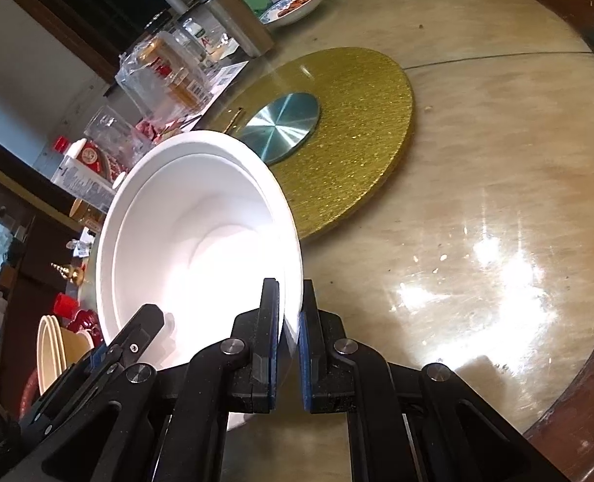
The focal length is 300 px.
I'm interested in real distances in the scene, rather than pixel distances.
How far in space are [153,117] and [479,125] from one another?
22.23 inches

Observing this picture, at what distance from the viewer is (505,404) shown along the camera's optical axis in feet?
0.448

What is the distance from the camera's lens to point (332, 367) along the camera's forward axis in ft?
0.262

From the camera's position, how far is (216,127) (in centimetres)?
43.8

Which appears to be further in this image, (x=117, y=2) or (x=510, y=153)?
(x=117, y=2)

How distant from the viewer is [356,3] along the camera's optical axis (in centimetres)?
45.4

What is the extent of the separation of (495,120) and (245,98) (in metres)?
0.362

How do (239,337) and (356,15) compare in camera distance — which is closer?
(239,337)

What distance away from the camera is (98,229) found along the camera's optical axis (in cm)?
47.9

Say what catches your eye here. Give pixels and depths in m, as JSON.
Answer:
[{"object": "cream bowls", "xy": [54, 352], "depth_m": 0.206}, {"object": "metal hub", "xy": [281, 120], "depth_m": 0.342}]

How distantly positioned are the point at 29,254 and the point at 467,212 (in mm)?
1636

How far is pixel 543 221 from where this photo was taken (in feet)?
0.551

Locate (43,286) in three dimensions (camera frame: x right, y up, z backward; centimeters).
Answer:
(-116.8, -24.4, -102.2)

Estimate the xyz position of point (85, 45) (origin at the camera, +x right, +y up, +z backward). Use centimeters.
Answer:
(-110.4, 99.8, -102.9)

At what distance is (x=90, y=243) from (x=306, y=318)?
2.236ft

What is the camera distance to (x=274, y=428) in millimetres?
211

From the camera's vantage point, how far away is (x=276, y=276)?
0.509 ft

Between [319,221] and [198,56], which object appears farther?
[198,56]
